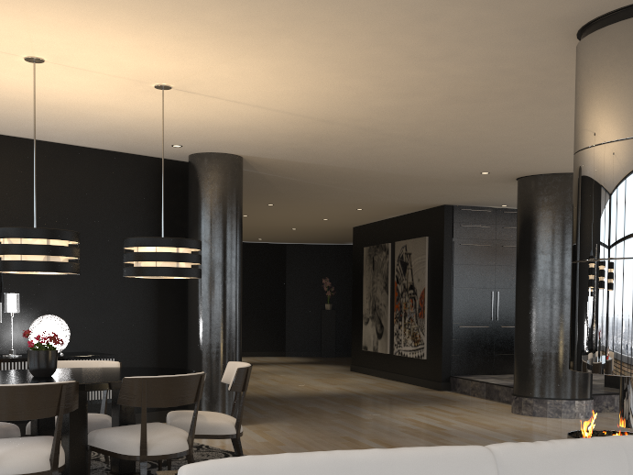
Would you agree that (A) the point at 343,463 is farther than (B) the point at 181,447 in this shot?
No

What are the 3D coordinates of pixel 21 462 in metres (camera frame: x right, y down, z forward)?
(-1.58, 1.20, 4.24)

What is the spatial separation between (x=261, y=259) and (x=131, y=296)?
1133 centimetres

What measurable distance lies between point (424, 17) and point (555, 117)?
253cm

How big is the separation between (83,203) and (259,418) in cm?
289

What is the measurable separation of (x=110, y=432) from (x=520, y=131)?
13.9 ft

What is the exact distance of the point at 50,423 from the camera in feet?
17.3

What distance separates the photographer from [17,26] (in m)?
4.62

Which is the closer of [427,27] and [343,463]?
[343,463]

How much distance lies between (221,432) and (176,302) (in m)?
3.15

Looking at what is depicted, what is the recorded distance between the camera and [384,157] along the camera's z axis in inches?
327

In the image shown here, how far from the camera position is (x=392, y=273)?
13598 mm

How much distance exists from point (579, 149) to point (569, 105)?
73.4 inches

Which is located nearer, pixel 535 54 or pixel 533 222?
pixel 535 54

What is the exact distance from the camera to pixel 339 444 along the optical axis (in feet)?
23.1

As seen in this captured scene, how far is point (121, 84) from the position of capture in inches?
227

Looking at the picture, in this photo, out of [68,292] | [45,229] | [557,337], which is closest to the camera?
[45,229]

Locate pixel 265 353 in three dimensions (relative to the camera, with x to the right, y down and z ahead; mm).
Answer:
(-1236, 2781, 19292)

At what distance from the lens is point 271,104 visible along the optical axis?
6234 millimetres

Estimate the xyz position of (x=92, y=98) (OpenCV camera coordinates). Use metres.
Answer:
(-1.65, -1.01, 6.15)

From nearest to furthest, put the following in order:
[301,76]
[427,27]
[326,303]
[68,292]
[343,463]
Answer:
[343,463], [427,27], [301,76], [68,292], [326,303]

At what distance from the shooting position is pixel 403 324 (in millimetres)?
13005

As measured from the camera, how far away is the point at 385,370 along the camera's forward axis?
1370 centimetres
